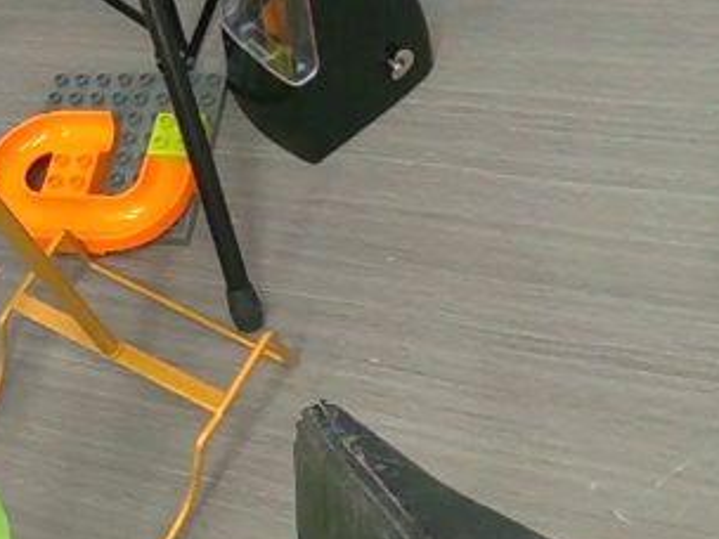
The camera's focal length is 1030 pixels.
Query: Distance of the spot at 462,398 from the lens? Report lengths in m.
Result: The camera is 0.559m from the spot at 462,398.
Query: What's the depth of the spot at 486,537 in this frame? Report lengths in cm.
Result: The spot at 486,537 sits about 9.7cm away.
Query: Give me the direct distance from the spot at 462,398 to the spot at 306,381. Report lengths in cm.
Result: Best guess: 8.3cm.
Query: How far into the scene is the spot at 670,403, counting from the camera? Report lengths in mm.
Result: Approximately 548mm.
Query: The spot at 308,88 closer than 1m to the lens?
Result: yes
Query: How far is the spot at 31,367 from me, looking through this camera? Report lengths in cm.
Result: Roughly 59.7cm from the viewpoint.
